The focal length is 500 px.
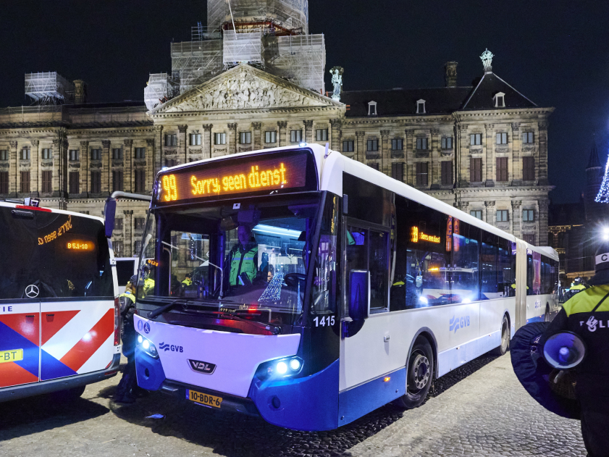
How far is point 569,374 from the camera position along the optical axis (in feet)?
9.11

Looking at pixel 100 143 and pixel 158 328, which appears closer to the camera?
pixel 158 328

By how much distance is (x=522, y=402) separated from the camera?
642 cm

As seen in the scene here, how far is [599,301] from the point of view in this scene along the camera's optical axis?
2.61 metres

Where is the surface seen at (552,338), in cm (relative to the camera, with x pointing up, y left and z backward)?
(-60, -137, -266)

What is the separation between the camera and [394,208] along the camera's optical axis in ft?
18.2

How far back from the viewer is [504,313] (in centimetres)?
1019

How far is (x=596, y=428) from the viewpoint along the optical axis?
2.58 meters

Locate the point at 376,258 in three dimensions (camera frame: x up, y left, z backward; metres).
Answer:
(-0.31, -0.76, -5.15)

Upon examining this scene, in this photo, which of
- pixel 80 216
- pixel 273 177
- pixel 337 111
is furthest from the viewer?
pixel 337 111

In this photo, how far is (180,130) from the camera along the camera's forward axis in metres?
50.0

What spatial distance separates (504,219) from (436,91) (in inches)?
606

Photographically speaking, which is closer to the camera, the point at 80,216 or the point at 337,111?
the point at 80,216

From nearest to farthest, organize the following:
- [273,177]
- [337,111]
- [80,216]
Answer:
[273,177], [80,216], [337,111]

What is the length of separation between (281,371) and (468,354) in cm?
465

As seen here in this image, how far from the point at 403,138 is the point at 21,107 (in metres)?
39.8

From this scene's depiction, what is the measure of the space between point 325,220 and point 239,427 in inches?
101

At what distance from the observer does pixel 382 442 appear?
4.87 meters

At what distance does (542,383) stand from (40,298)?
499cm

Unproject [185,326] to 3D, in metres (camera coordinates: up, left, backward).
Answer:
(-0.94, 1.15, -4.88)

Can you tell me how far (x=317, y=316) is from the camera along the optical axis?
4.22 m

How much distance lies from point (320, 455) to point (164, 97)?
53.0m

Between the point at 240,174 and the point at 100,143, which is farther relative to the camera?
the point at 100,143
